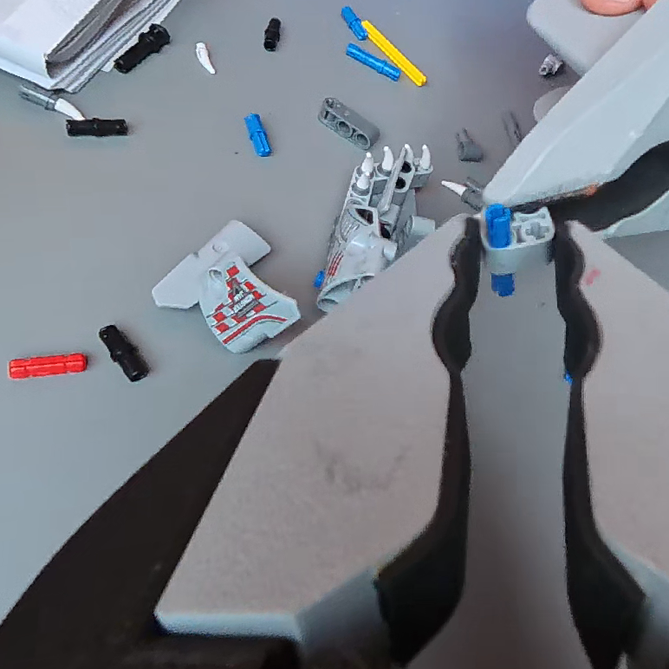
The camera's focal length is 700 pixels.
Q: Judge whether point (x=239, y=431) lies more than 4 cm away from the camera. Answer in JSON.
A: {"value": true}
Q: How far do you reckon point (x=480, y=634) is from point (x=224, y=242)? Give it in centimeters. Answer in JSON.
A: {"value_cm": 13.5}
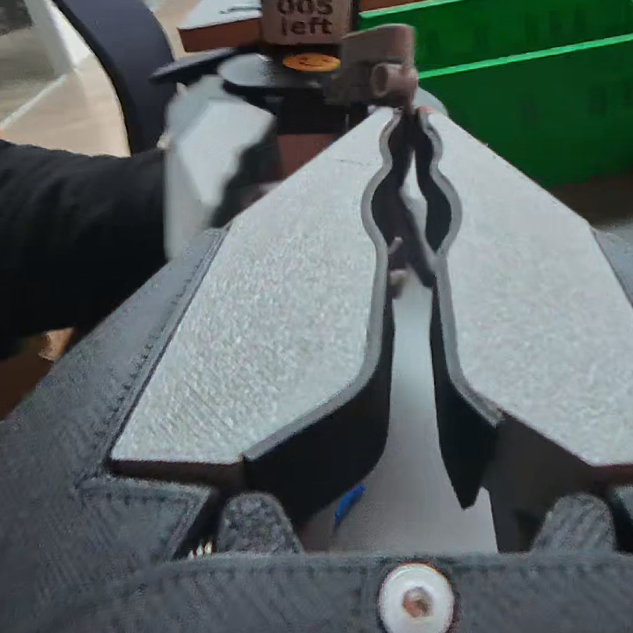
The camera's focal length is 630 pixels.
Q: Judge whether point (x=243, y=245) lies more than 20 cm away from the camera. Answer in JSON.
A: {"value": false}
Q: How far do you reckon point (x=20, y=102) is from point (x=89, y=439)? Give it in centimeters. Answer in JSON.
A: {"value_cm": 448.1}
